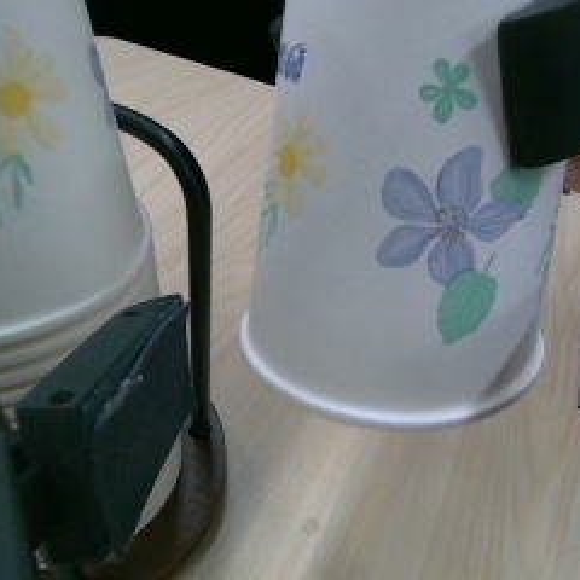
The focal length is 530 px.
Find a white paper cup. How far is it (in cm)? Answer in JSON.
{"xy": [390, 334], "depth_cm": 9.3}
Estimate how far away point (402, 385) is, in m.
0.096
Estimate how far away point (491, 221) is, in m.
0.087
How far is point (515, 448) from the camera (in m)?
0.237
